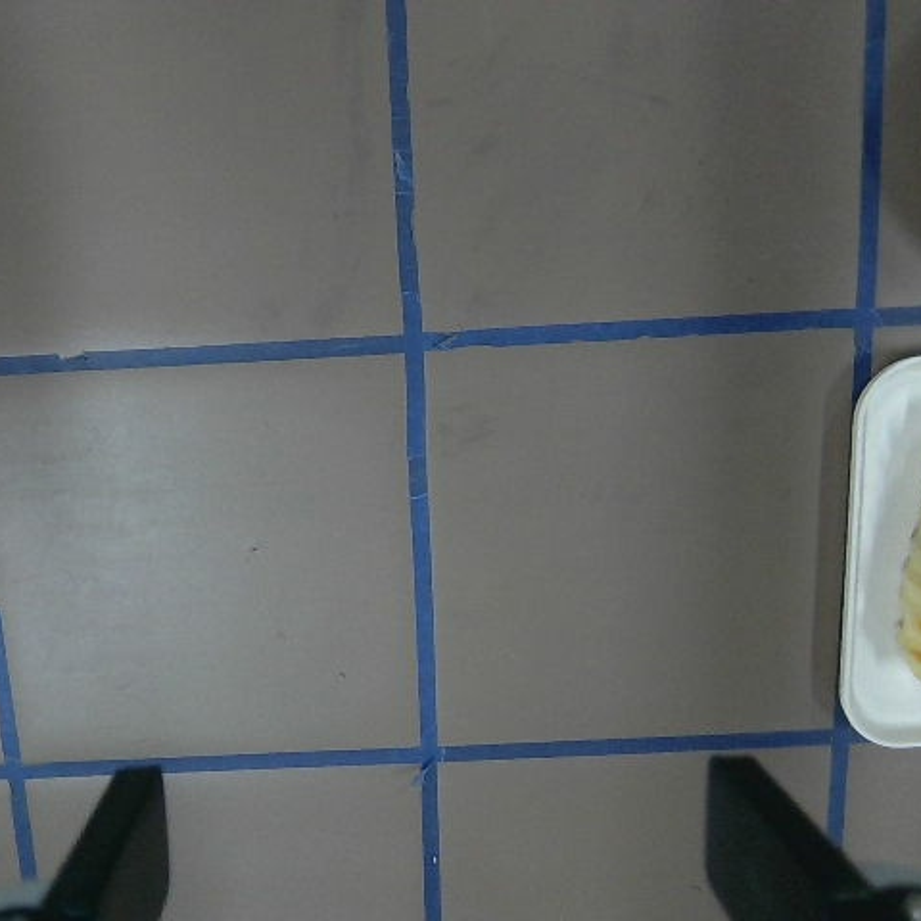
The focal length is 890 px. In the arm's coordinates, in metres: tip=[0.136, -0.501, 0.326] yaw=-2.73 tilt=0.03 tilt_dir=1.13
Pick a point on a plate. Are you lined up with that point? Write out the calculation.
Plate: pixel (904, 411)
Going straight down, the gripper lands at: (401, 487)
Error right in the image ≈ 0.269 m
Error up in the image ≈ 0.035 m
Image right, in the arm's axes = (cos(yaw), sin(yaw)) = (cos(-2.73), sin(-2.73)) = (-0.916, -0.400)
Image up, in the arm's axes = (-sin(yaw), cos(yaw)) = (0.400, -0.916)
Move = error right × image right + error up × image up = 0.269 × (-0.916, -0.400) + 0.035 × (0.400, -0.916) = (-0.232, -0.140) m
Target = tip + move = (0.136, -0.501) + (-0.232, -0.140) = (-0.096, -0.641) m
Length of the move = √((-0.232)² + (-0.140)²) = 0.271 m
Lined up (within 0.02 m)? 0.271 ≥ 0.02, so no
